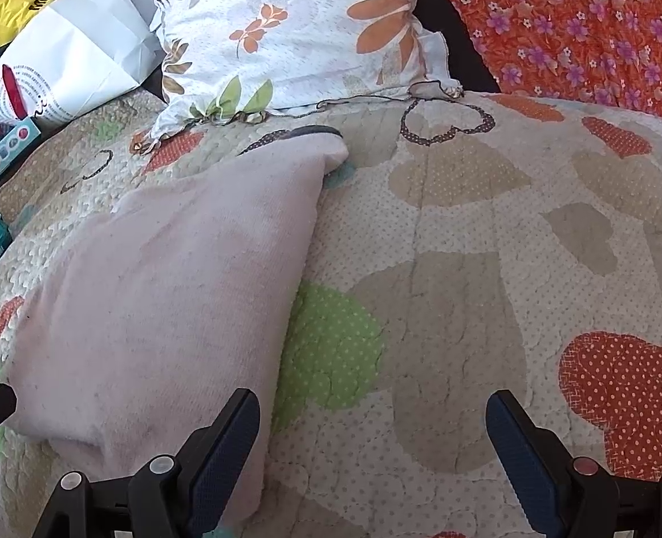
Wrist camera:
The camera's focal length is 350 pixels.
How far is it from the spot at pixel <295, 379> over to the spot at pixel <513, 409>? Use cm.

Around 10.8 centimetres.

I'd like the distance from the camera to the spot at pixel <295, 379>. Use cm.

Around 16.5 centimetres.

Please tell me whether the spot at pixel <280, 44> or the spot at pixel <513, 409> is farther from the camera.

The spot at pixel <280, 44>.

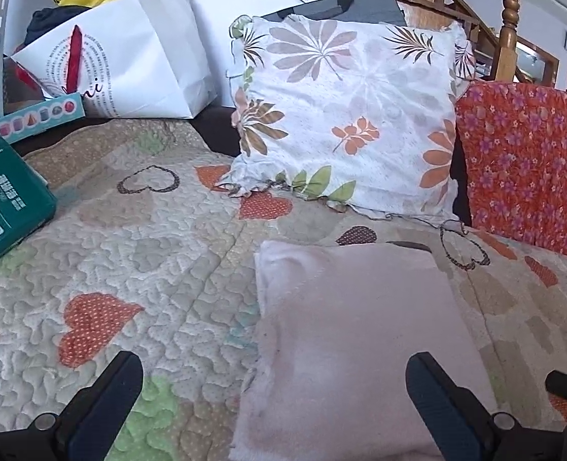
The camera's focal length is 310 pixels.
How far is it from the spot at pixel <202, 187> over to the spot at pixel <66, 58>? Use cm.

Around 40.2 centimetres.

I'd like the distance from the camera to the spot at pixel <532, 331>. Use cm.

Around 31.7 centimetres.

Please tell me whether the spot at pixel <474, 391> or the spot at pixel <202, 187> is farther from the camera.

The spot at pixel <202, 187>.

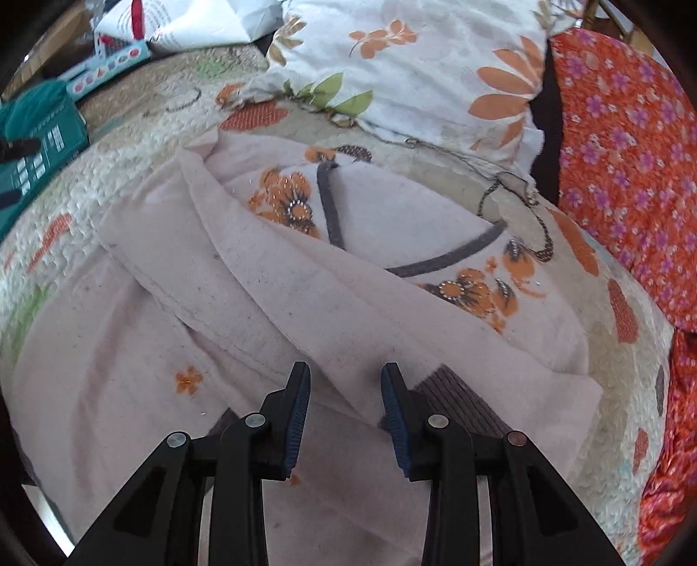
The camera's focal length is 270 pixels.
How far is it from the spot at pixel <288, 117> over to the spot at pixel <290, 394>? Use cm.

Around 32.9 centimetres.

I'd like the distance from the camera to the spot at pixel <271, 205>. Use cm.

Around 19.7 centimetres.

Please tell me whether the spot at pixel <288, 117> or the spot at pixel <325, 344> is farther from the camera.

The spot at pixel <288, 117>.

